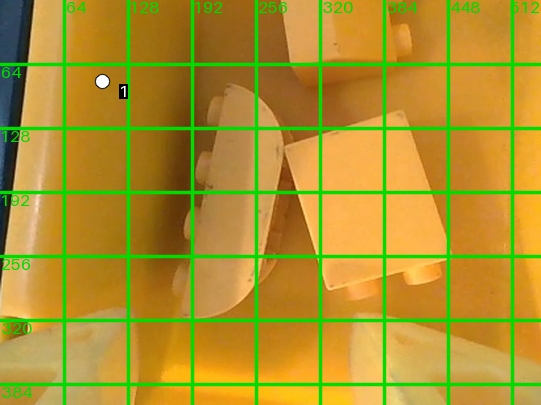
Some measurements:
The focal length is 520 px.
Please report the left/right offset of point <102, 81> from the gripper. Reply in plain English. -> To line the gripper up with point <102, 81>, it needs to move 3 centimeters to the left.
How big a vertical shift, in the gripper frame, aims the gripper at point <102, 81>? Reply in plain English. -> Seen from the wrist camera, point <102, 81> sits off the gripper axis vertically, at 3 centimeters up.
